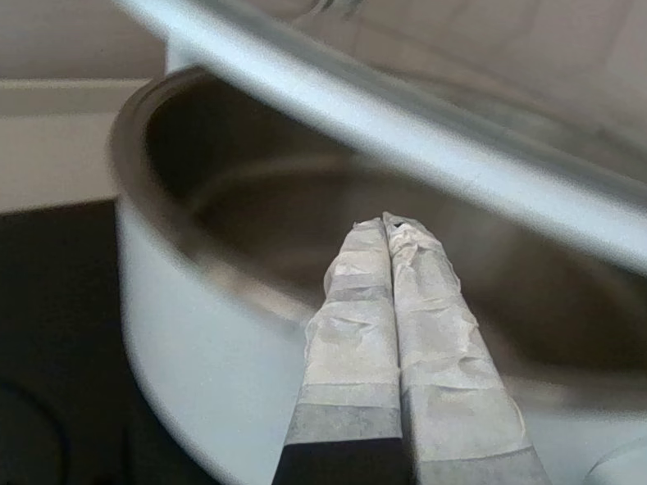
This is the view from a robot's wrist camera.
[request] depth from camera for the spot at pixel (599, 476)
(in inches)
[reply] 5.7
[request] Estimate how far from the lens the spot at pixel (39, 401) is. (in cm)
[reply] 23.1
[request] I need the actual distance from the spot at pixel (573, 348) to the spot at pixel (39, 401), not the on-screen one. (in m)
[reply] 0.267
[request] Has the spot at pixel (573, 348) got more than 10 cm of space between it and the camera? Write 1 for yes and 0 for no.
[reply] 1
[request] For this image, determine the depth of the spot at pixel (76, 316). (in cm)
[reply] 27.8
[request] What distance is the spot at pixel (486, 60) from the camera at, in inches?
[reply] 19.6
